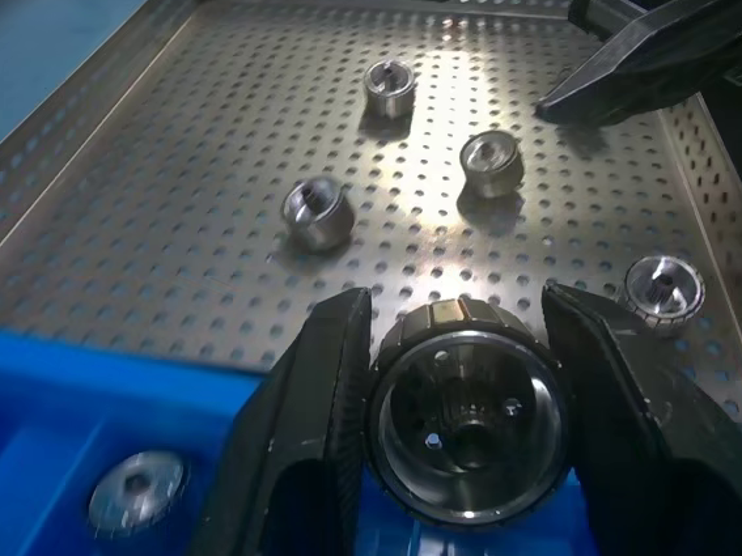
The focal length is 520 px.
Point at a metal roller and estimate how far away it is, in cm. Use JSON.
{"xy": [469, 411], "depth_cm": 8.5}
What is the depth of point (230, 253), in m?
0.281
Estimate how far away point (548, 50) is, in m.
0.412
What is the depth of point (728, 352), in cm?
24.0
